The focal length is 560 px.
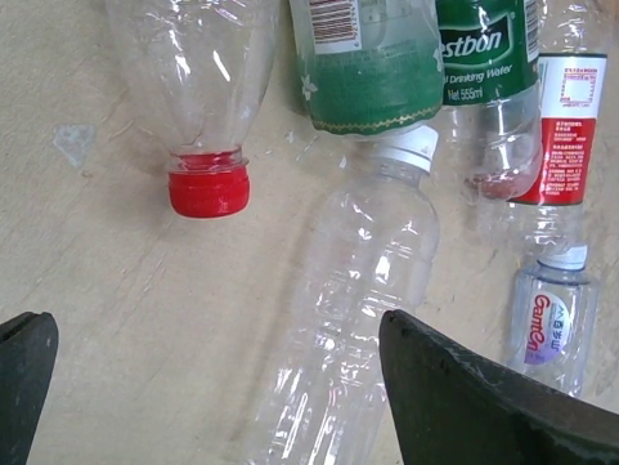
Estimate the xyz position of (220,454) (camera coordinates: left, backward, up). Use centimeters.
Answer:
(4.9, -30.2, -12.2)

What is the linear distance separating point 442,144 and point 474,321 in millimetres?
154

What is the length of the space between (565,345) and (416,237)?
223 millimetres

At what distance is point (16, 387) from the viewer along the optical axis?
0.11 m

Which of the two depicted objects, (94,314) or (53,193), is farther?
(94,314)

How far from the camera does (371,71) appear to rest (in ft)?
0.77

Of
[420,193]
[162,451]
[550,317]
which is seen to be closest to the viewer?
[162,451]

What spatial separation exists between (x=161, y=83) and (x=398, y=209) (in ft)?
0.49

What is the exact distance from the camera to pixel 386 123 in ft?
0.80

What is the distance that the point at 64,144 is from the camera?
0.21 m

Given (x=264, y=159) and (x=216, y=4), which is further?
(x=264, y=159)

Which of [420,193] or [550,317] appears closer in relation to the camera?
[420,193]

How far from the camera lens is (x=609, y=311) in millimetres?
633

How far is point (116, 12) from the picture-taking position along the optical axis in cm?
18.3

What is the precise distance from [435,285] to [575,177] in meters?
0.11

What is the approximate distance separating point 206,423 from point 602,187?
442 mm

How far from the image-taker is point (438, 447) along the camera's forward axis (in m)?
0.11

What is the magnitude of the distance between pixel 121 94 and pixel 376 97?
0.11m

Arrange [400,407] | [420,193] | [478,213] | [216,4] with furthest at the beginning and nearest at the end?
[478,213] > [420,193] > [216,4] > [400,407]

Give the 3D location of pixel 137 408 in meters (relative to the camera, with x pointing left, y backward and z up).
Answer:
(0.083, -0.258, -0.085)

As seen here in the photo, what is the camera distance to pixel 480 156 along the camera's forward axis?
0.31 meters

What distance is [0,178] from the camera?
19.5 centimetres

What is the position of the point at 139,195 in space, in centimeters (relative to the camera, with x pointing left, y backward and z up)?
(7.4, -23.5, 1.6)
